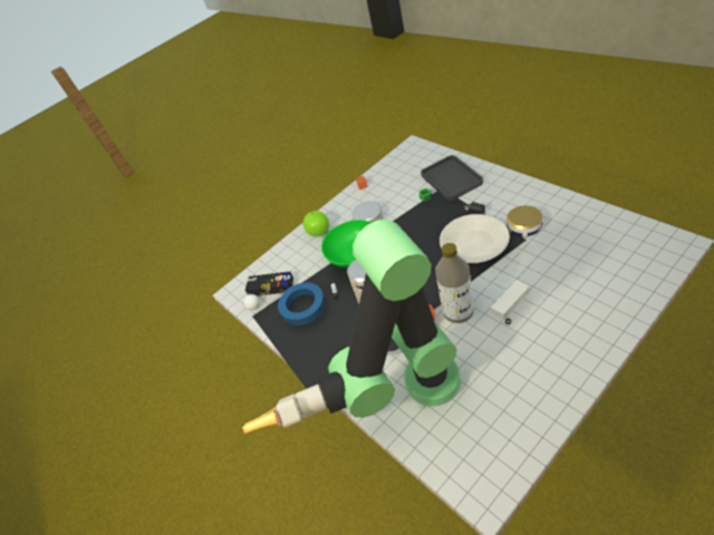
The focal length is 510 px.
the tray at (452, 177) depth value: 1.48m.
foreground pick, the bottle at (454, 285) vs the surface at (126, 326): The bottle at (454, 285).
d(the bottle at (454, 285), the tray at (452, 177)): 0.53m.
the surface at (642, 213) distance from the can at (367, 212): 1.44m.
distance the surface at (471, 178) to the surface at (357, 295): 0.52m.
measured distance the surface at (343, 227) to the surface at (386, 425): 0.57m.
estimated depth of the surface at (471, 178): 1.45m.
